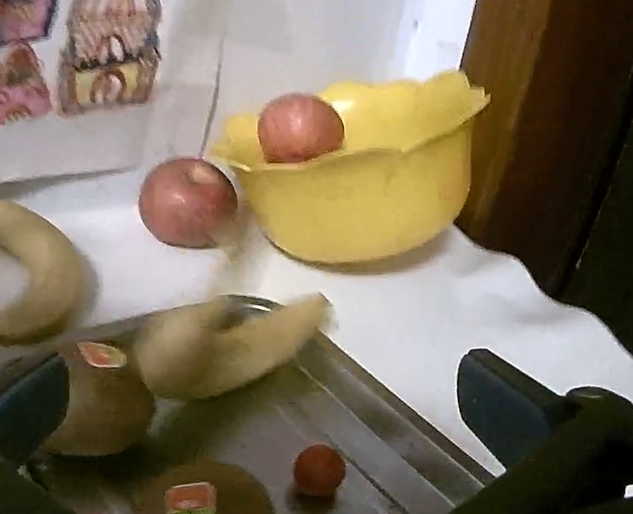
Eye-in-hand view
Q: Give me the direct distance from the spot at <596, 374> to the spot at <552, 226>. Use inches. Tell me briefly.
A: That's roughly 12.1 in.
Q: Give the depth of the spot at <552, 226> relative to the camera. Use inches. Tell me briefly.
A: 28.6 in from the camera.
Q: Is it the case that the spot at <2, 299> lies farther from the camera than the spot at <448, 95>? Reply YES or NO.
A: NO.
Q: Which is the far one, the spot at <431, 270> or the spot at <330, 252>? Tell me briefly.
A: I'd go with the spot at <431, 270>.
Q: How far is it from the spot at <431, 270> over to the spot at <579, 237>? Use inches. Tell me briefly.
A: The distance is about 13.6 in.
